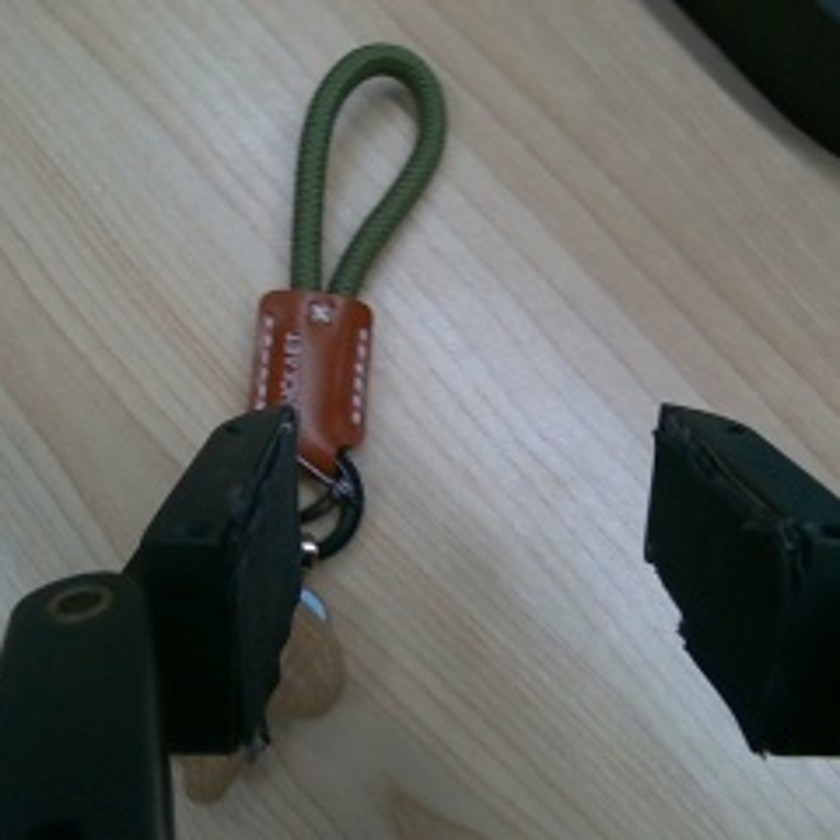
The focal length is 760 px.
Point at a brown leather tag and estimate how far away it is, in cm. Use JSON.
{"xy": [313, 348], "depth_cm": 16.2}
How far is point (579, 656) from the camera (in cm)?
16.4
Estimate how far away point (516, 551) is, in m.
0.168
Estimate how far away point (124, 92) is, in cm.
18.7
